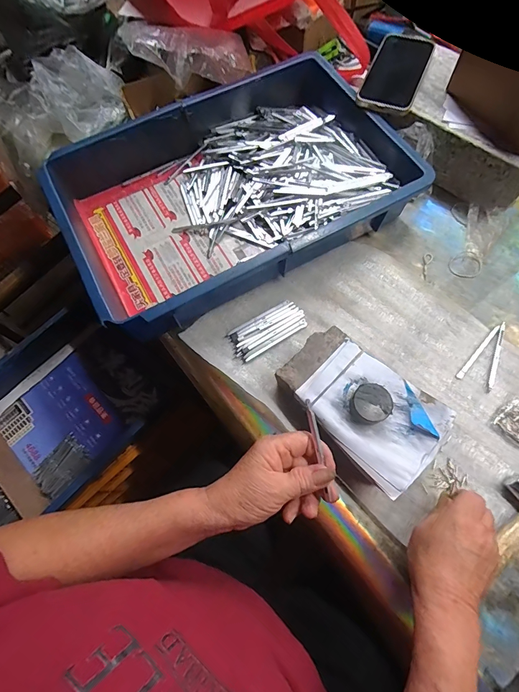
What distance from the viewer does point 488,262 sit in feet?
1.525

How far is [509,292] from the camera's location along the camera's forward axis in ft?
1.474

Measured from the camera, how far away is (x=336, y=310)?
1.480 feet

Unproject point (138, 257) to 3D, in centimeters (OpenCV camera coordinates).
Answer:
(-16.3, -11.9, 48.1)

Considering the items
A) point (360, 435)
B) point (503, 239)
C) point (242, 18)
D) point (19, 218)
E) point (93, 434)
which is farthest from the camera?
point (19, 218)

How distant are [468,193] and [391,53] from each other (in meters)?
0.215

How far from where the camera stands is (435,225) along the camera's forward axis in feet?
1.616

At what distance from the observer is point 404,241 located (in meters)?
0.484

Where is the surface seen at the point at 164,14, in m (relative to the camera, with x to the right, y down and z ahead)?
(-0.154, -0.537, 0.576)

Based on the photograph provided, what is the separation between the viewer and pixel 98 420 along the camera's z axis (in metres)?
0.673

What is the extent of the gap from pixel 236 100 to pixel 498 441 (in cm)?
55.3

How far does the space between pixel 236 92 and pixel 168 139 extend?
0.115 m

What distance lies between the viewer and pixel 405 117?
1.514ft

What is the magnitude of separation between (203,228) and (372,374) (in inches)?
11.74

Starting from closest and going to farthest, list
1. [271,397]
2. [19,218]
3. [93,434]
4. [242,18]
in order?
[271,397] → [242,18] → [93,434] → [19,218]

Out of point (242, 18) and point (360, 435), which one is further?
point (242, 18)

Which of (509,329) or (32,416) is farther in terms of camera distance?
(32,416)

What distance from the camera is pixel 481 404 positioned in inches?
15.80

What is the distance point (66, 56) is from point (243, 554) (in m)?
0.748

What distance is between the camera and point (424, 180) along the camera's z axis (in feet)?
1.410

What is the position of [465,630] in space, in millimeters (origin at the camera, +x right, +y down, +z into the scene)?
(156, 216, 271)

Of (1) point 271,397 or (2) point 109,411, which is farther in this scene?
(2) point 109,411

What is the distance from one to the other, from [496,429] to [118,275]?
1.601ft
